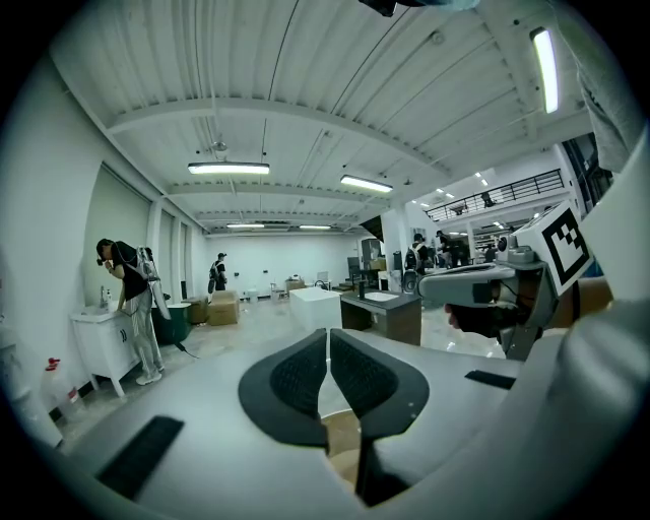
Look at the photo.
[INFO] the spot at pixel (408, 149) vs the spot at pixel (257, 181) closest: the spot at pixel (408, 149)
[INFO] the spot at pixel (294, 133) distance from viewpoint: 1.79 metres
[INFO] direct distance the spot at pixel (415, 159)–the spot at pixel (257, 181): 3.08 metres
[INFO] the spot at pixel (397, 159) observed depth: 2.51 metres
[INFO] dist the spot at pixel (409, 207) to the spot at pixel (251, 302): 6.87 metres
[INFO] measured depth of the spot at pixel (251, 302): 5.28 metres
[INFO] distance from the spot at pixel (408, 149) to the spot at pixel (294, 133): 1.84 metres
